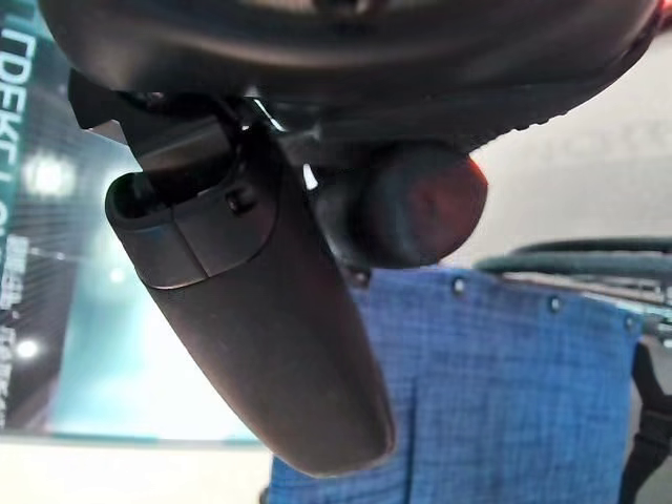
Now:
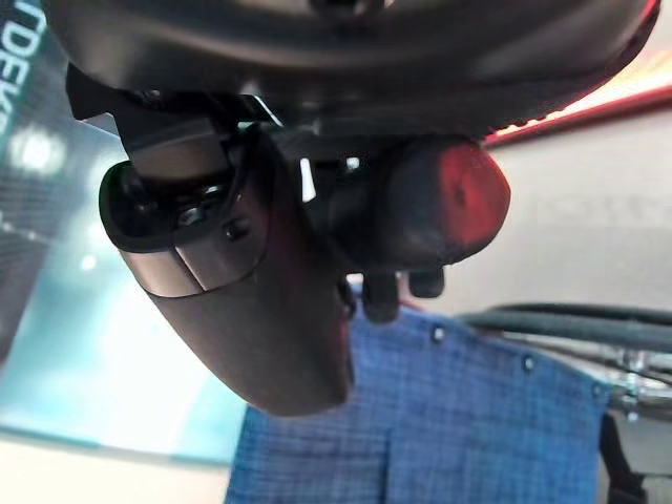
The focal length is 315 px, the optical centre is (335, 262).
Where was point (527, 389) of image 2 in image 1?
[553, 328]
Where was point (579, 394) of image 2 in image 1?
[609, 327]
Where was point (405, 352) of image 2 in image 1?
[426, 307]
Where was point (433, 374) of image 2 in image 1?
[454, 324]
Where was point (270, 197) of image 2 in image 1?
on the gripper
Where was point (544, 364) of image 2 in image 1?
[572, 303]
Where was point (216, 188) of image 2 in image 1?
moved
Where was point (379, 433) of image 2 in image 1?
[406, 381]
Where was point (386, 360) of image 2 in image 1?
[407, 316]
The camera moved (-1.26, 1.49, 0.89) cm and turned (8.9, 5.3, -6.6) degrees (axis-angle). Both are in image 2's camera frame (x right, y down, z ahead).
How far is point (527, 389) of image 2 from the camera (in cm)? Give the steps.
Same point in image 1: (553, 328)
Lens distortion: small
Corrected for the turn = (553, 328) rotated by (-8.9, -5.3, 6.6) degrees = (510, 399)
Disparity in x = 510 - 527 = -17 px
Pixels from centre = 510 - 335 = 175 px
Depth = (focal length * move right - pixels from centre * move ahead) / disparity = (315 * (-1.26) - 175 * 0.89) / (-17) = (-396.9 - 155.75) / (-17) = -552.65 / (-17) = 32.5 cm
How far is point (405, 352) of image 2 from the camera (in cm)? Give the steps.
Same point in image 1: (426, 307)
Lens distortion: small
Corrected for the turn = (426, 307) rotated by (-8.9, -5.3, 6.6) degrees = (389, 366)
Disparity in x = 389 - 405 = -16 px
Pixels from centre = 389 - 335 = 54 px
Depth = (focal length * move right - pixels from centre * move ahead) / disparity = (315 * (-1.26) - 54 * 0.89) / (-16) = (-396.9 - 48.06) / (-16) = -444.96 / (-16) = 27.8 cm
